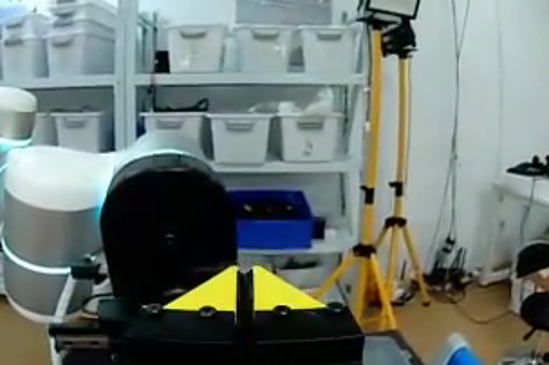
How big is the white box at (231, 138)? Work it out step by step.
Actual size ≈ 25.2 cm
Edges: (212, 138), (268, 138)
Apparent size = 268 − 212 = 56 px
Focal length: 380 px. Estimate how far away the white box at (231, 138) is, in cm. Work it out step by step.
Distance = focal length × actual size / apparent size = 380 × 25.2 / 56 = 171.0 cm
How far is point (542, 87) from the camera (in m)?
2.341
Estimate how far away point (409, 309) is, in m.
2.017
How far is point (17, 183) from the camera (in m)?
0.280
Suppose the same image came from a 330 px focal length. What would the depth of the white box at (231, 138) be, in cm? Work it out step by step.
Distance = focal length × actual size / apparent size = 330 × 25.2 / 56 = 148.5 cm
